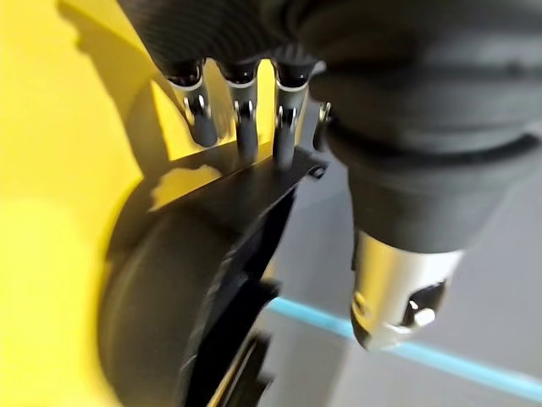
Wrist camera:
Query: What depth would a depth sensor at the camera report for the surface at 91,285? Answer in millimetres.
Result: 142 mm
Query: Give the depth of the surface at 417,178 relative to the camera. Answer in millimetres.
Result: 63 mm
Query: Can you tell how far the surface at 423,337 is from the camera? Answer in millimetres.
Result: 770 mm
